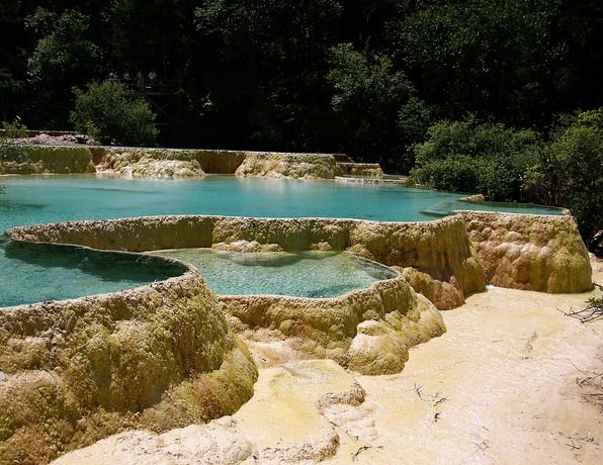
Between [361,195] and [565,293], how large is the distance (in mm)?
6013

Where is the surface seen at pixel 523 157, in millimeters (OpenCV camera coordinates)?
(6004, -2041, 17687)

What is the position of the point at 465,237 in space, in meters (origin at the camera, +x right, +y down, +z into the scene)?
(2.94, 0.08, 11.71)

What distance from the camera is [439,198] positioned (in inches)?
617

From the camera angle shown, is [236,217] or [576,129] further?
[576,129]

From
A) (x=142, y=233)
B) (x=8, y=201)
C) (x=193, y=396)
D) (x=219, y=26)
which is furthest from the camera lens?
(x=219, y=26)

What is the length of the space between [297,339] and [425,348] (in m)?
1.88

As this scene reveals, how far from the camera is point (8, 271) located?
6.34 meters

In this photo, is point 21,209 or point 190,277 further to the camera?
point 21,209

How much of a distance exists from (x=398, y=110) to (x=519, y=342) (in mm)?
17318

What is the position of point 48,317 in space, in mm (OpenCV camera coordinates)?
(-1846, 623, 4676)

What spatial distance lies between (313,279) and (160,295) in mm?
3599

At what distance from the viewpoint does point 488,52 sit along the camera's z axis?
77.5 ft

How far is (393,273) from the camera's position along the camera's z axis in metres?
9.21

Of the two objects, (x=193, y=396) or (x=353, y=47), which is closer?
(x=193, y=396)

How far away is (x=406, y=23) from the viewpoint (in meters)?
25.6

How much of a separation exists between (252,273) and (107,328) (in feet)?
13.8

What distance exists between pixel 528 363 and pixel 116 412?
5.04 m

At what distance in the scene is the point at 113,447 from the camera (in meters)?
4.63

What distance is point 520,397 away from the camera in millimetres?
6793

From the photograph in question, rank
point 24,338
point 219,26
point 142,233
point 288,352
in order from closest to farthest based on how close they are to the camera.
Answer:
point 24,338 < point 288,352 < point 142,233 < point 219,26

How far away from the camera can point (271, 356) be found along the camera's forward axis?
711 centimetres

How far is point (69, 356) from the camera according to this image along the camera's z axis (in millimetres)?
4695
